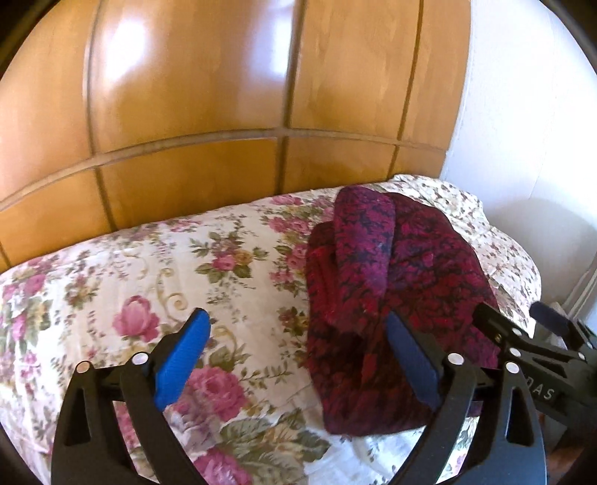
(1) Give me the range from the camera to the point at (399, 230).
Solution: Around 22.3 cm
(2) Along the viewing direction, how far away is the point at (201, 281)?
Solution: Around 28.8 cm
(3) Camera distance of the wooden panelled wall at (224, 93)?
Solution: Around 35.7 cm
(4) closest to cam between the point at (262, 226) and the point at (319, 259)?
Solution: The point at (319, 259)
